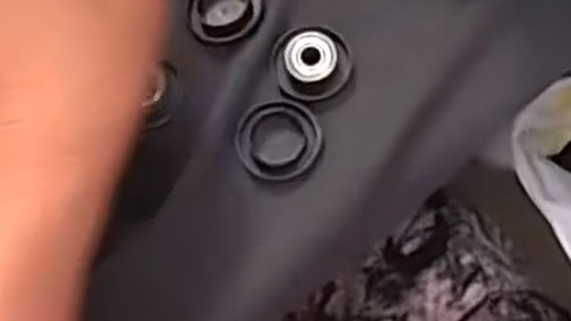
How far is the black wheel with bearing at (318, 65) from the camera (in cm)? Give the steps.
Endpoints: (275, 65), (353, 66)
Real size ~ 3.3 cm
Apparent size = sqrt((353 - 275)**2 + (66 - 65)**2) = 78 px
Focal length ~ 960 px
Distance from the camera = focal length * real size / apparent size = 960 * 3.3 / 78 = 40.6 cm
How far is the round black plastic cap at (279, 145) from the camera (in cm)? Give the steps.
Endpoints: (235, 140), (324, 140)
Real size ~ 3.7 cm
Apparent size = 324 - 235 = 89 px
Distance from the camera = focal length * real size / apparent size = 960 * 3.7 / 89 = 39.9 cm
